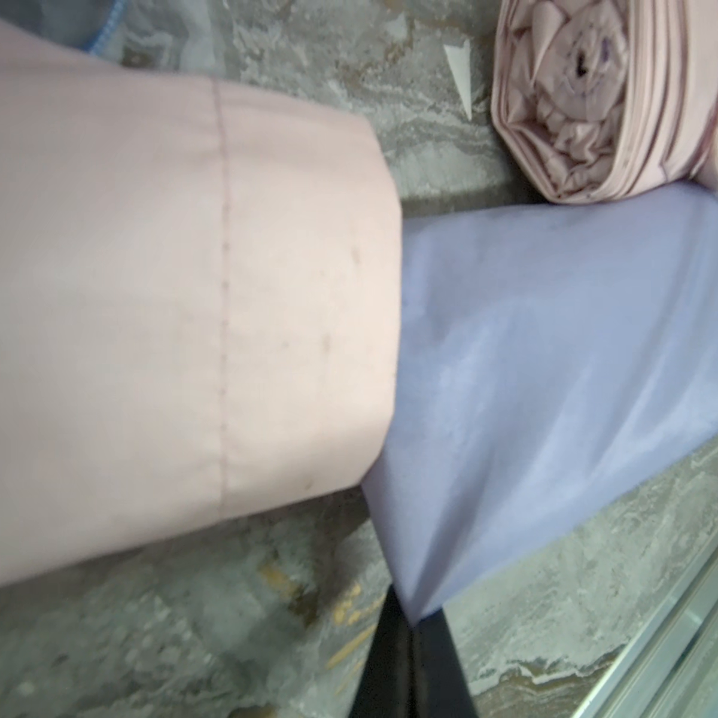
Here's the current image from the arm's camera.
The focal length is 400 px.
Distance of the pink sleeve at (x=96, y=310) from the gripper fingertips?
About 83 mm from the pink sleeve at (x=96, y=310).
